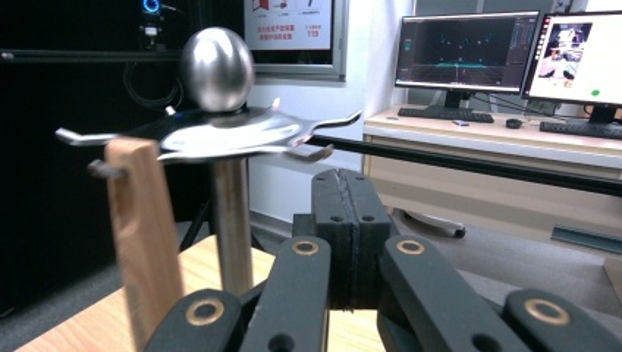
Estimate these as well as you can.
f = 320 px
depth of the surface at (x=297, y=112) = 65.3 in.
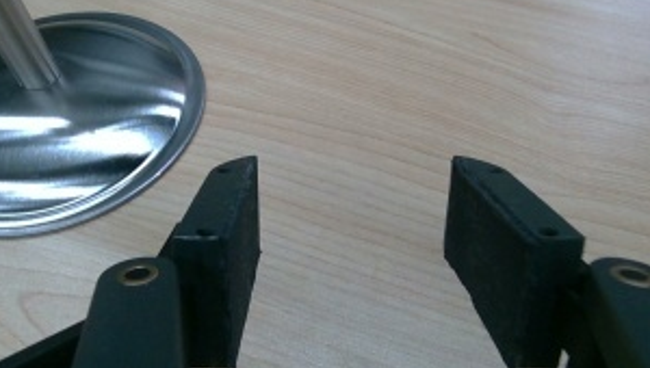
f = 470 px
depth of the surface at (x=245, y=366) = 6.6 in.
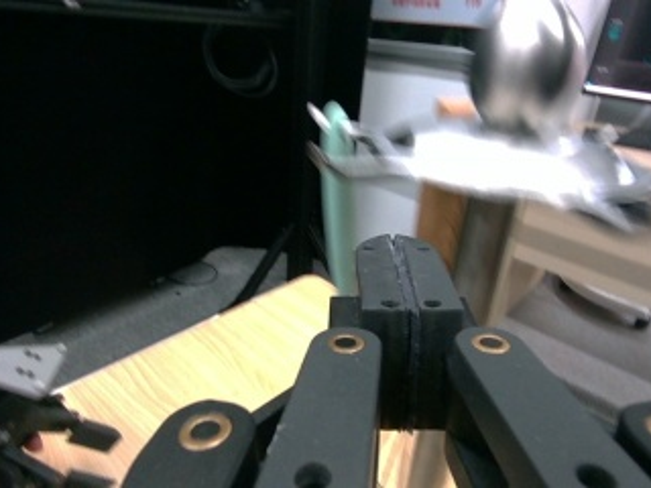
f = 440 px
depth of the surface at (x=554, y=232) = 55.0 in.
